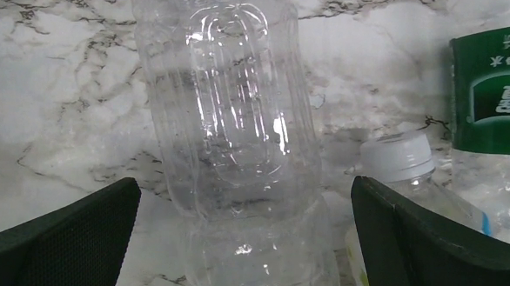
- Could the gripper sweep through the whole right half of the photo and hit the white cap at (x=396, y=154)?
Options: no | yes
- yes
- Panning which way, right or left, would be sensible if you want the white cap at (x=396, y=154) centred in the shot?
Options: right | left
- right
